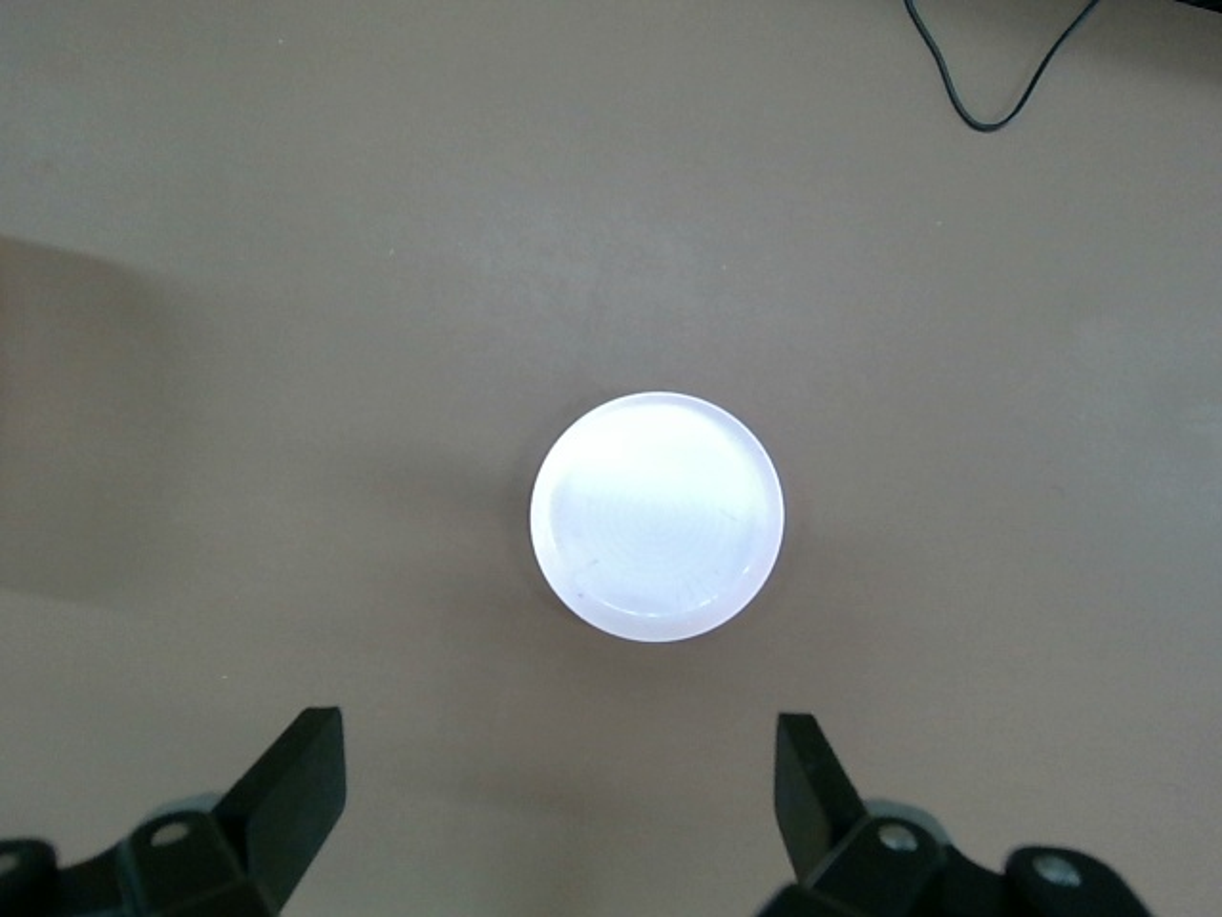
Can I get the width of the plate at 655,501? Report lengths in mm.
approximately 185 mm
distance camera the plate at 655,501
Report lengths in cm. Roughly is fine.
approximately 54 cm
